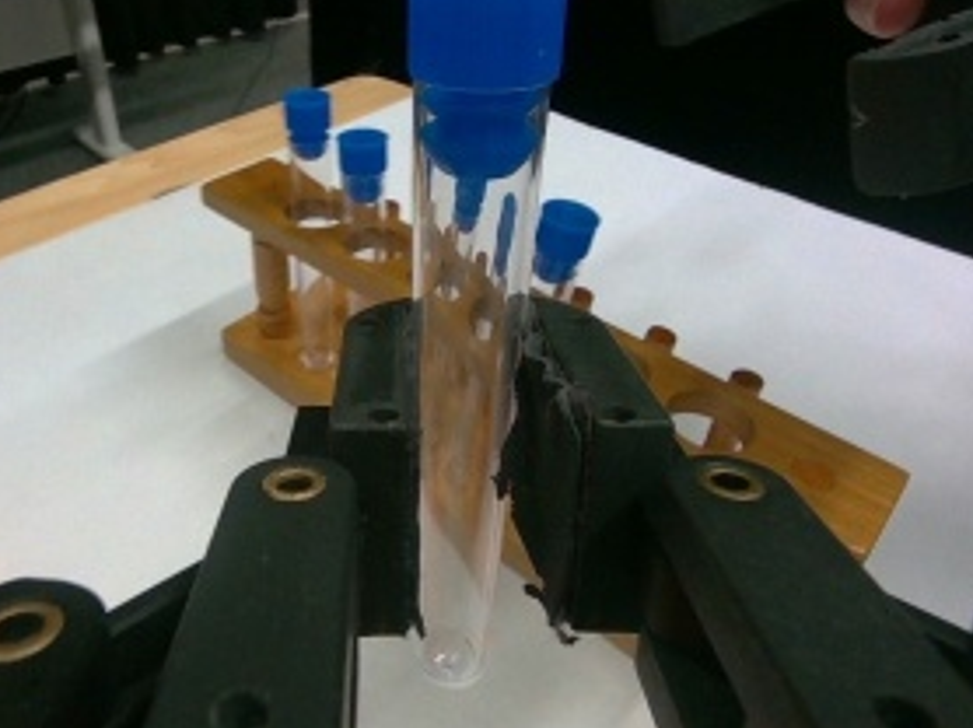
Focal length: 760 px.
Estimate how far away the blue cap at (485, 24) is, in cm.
6.6
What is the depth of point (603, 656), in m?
0.237
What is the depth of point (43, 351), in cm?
34.0
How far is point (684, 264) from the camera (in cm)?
40.9
